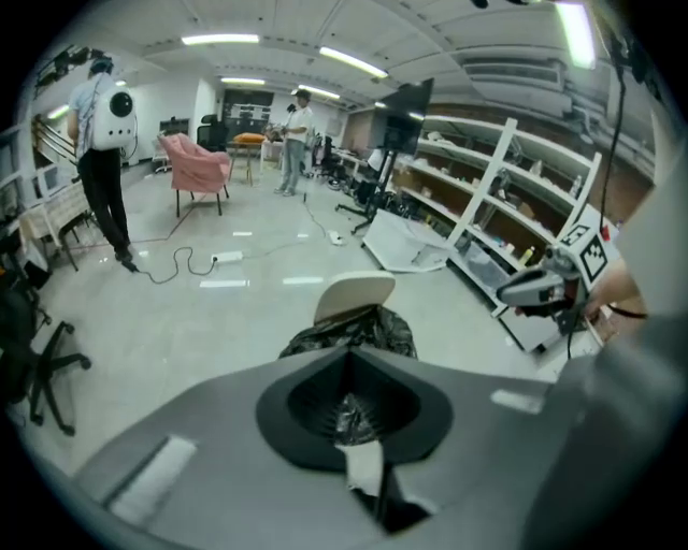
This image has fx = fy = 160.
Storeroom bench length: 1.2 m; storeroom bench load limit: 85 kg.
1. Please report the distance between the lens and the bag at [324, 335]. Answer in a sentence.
The camera sees the bag at [324, 335] at a depth of 0.380 m.
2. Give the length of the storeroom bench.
The storeroom bench is 1.2 m long.
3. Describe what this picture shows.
A fisheye view of a cluttered indoor workspace with two people standing, a pink chair, white shelves, cables on a glossy floor and a dark gripper-like device in the foreground.
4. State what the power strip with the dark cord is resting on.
The power strip is on the shiny floor.
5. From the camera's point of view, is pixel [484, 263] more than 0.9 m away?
Yes
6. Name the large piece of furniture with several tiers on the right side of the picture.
White shelving unit
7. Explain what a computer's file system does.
A file system organises how data is stored, named and retrieved on a storage device.
